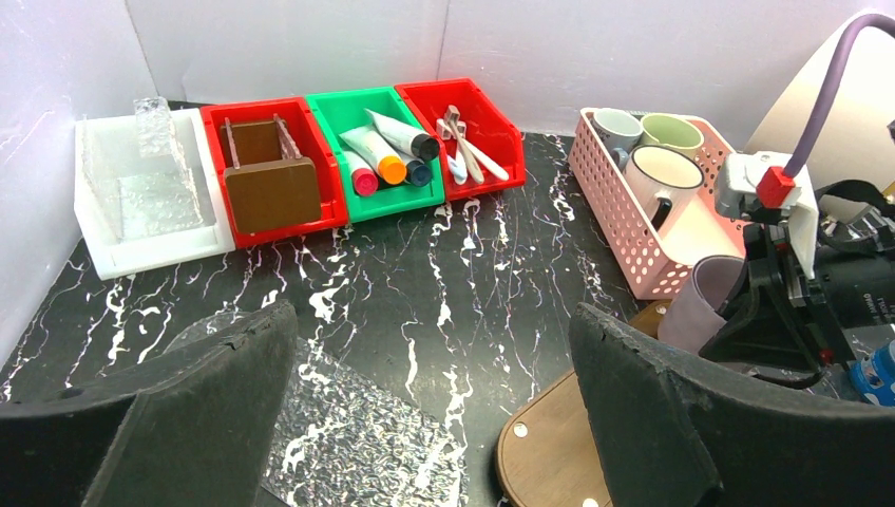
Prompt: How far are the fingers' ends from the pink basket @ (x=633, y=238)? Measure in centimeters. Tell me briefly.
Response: Looks like 44.1 cm.

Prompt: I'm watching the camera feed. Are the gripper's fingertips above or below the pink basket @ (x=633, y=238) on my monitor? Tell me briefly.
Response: In the photo, the gripper's fingertips are below the pink basket @ (x=633, y=238).

